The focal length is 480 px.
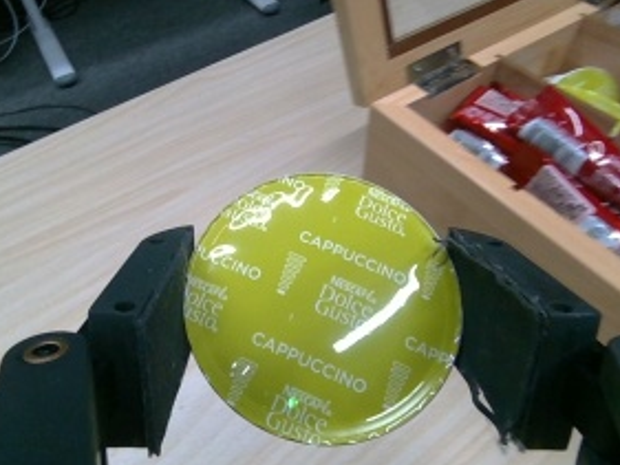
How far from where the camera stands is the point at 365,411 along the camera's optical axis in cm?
7.5

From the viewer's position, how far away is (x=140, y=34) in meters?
1.638

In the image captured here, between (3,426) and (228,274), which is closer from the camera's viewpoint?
(3,426)

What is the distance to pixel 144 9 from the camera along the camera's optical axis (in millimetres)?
1748

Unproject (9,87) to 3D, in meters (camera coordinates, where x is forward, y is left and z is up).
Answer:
(1.447, 0.949, 0.462)

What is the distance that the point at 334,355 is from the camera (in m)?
0.076

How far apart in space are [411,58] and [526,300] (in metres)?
0.199

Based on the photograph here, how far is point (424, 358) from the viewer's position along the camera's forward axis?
0.078 m

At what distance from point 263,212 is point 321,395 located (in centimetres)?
3.2

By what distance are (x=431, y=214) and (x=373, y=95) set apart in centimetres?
6.6

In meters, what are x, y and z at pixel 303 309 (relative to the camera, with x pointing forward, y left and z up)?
(0.077, 0.001, -0.012)

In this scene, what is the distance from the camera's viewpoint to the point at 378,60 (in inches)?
9.25

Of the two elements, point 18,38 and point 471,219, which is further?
point 18,38

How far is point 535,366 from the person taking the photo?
2.77 inches

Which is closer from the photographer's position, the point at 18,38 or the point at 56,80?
the point at 56,80

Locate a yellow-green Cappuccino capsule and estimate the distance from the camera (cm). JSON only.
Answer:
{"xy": [321, 307], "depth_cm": 7.8}

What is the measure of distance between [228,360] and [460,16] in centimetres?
24.6

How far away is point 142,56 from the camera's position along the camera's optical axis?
154.7 centimetres
